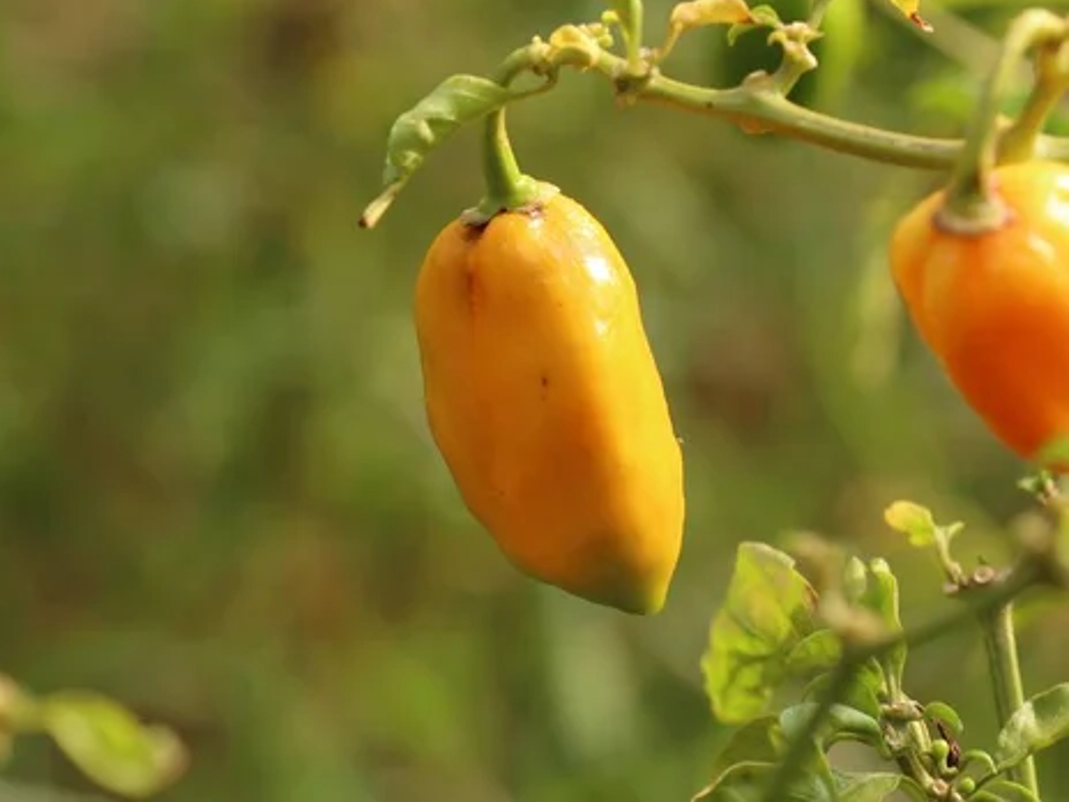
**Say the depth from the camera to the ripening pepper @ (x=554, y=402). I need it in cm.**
The ripening pepper @ (x=554, y=402) appears at a camera distance of 34.7 cm.

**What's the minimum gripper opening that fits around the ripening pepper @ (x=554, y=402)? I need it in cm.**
The width across the ripening pepper @ (x=554, y=402) works out to 2.8 cm.

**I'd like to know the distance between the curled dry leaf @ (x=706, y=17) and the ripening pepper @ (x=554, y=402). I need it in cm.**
In the real scene, the curled dry leaf @ (x=706, y=17) and the ripening pepper @ (x=554, y=402) are separated by 5.1 cm, point to point.

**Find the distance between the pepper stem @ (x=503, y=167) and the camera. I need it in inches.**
Measured from the camera, the pepper stem @ (x=503, y=167) is 14.4 in away.

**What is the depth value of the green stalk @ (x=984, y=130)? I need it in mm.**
Relative to the camera, the green stalk @ (x=984, y=130) sits at a depth of 334 mm.

